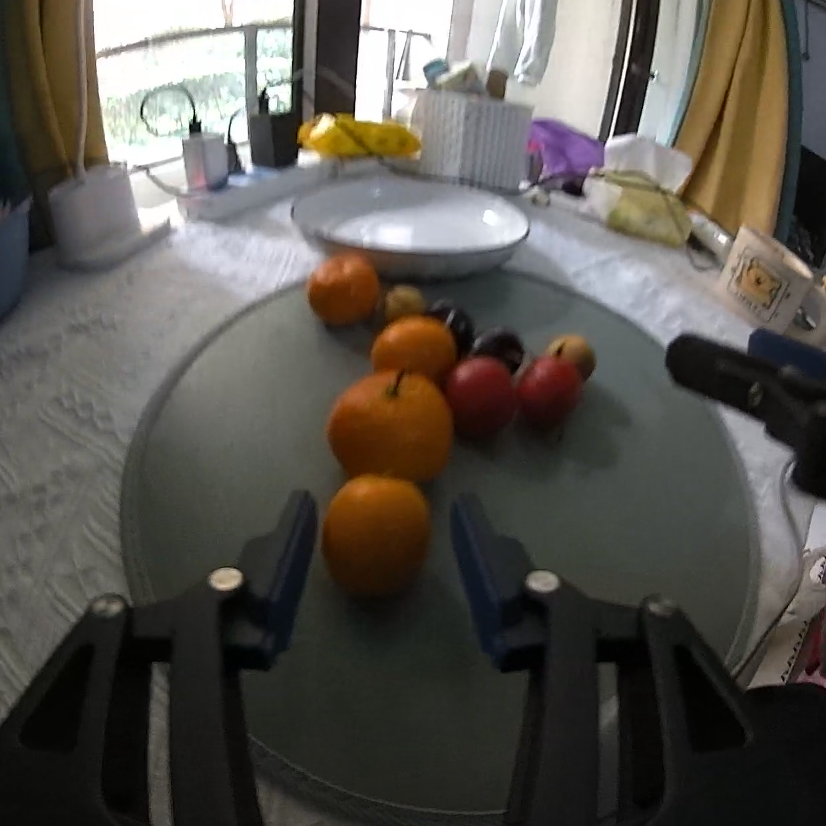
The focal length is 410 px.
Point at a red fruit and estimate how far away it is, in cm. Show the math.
Location: (481, 395)
Edges: (470, 358), (492, 434)
Span in pixels = sqrt((492 - 470)^2 + (434 - 358)^2) = 79 px
Actual span: about 3.2 cm
Distance from the camera = focal length * actual span / span in pixels = 410 * 3.2 / 79 = 16.6 cm
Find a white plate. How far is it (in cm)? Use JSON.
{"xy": [418, 229], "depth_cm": 30.7}
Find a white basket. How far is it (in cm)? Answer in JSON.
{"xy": [474, 139], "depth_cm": 34.3}
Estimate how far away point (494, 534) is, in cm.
9.4
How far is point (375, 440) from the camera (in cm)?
13.1
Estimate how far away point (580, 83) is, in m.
1.333
